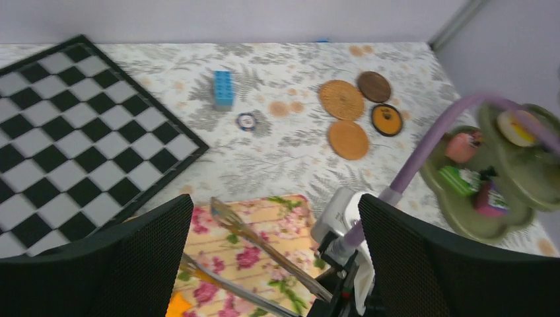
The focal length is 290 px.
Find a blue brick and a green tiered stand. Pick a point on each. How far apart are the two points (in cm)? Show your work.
Blue brick: at (223, 89), depth: about 50.4 cm
Green tiered stand: at (470, 221), depth: about 55.5 cm
Difference in the image plane: about 53.6 cm
Depth difference = 55.5 - 50.4 = 5.1 cm
Total distance = sqrt(difference in the image plane^2 + depth difference^2) = sqrt(53.6^2 + 5.1^2) = 53.8 cm
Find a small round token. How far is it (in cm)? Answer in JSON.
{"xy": [246, 120], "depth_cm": 53.3}
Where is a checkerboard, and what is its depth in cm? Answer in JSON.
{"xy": [72, 132], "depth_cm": 42.2}
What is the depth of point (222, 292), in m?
0.39
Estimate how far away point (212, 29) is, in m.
0.57
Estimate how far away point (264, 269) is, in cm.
42.2
